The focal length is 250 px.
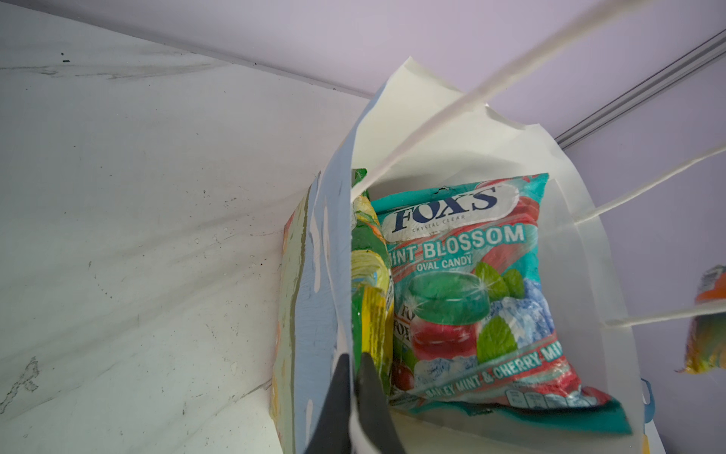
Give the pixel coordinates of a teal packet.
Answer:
(463, 282)

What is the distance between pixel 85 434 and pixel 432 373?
307mm

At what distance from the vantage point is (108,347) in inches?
9.74

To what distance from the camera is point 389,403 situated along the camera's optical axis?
17.8 centimetres

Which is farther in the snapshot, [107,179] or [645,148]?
[645,148]

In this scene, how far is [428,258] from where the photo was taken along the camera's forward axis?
16.6cm

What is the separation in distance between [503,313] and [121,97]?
18.78 inches

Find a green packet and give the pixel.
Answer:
(371, 299)

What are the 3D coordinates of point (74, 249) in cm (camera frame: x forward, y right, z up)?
(26.3, -29.3, -2.5)

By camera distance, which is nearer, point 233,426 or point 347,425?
point 347,425

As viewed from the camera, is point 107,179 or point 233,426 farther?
point 107,179

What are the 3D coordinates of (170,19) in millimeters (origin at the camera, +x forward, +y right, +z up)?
(378, -278, 285)

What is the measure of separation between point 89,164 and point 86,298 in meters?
0.15

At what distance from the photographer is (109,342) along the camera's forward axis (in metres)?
0.25

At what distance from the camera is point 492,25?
1.386 feet

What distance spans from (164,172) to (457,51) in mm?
502

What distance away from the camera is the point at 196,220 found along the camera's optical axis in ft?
1.03

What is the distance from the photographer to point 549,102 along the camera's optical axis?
0.59 metres

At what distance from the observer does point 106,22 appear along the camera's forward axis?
14.32 inches
